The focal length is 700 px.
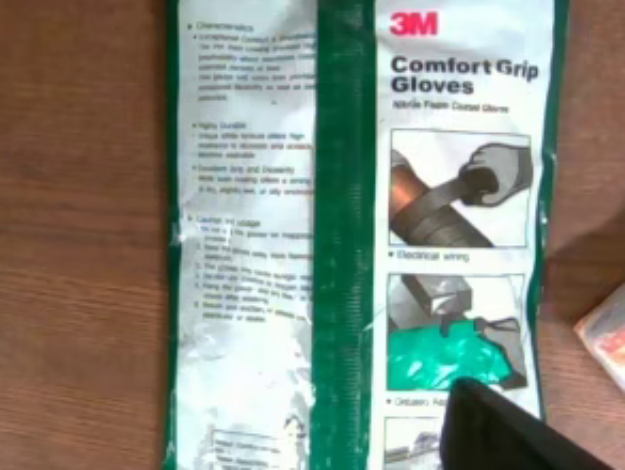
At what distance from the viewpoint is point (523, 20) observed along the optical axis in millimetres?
247

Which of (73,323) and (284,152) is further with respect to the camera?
(73,323)

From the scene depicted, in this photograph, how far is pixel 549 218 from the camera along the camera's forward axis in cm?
26.7

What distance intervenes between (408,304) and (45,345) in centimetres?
13.9

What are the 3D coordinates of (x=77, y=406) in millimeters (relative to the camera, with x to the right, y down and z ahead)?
(-93, 68, 267)

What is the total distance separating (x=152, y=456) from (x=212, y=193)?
0.11 metres

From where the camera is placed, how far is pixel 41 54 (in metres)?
0.26

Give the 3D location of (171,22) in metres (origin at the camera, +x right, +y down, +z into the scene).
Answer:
(-0.052, -0.078, 0.247)

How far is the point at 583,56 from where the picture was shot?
0.865ft

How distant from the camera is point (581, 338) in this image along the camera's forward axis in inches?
10.68

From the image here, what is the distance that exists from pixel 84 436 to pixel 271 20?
175mm

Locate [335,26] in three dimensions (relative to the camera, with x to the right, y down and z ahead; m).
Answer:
(0.008, -0.073, 0.244)

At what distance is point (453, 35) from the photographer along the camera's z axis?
245 millimetres

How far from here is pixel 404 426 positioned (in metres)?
0.25

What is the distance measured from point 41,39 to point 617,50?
0.21m

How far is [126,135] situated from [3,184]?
0.05 meters

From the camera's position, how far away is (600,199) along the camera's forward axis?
0.877ft

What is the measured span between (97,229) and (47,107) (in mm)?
52

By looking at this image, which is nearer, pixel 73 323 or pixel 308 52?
pixel 308 52

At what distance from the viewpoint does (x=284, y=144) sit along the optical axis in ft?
0.80
